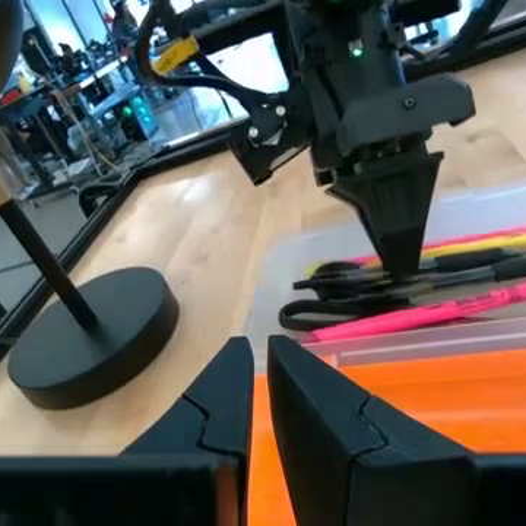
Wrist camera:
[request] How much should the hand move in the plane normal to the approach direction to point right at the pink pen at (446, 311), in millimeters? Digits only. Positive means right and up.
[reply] 123, -60
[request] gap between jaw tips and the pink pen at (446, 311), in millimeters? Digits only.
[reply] 201
